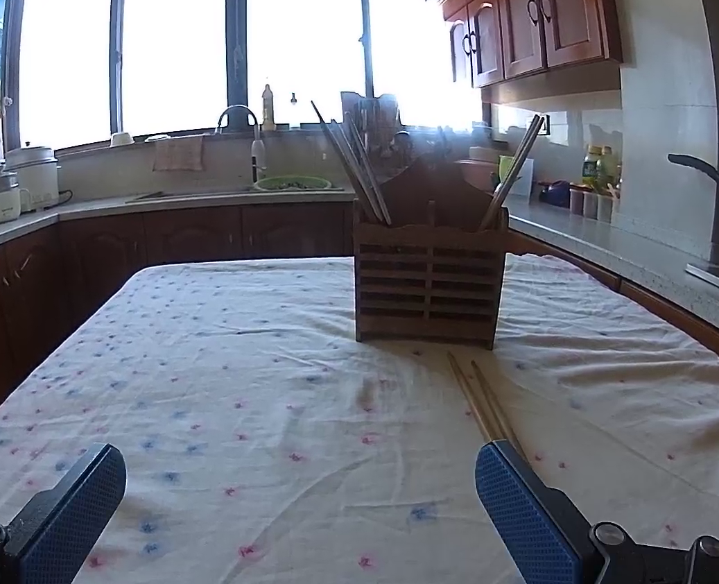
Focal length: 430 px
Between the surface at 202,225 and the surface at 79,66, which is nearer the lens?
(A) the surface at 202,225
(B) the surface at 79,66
A

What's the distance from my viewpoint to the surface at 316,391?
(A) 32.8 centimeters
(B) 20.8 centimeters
A

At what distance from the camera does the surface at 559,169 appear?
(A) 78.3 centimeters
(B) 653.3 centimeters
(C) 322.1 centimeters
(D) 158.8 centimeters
D

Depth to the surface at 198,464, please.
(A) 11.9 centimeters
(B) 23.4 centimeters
B

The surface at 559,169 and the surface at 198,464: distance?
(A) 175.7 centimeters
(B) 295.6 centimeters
A

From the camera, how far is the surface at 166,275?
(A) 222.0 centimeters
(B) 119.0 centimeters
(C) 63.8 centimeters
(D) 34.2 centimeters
C

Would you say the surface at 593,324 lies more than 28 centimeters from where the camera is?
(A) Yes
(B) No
A

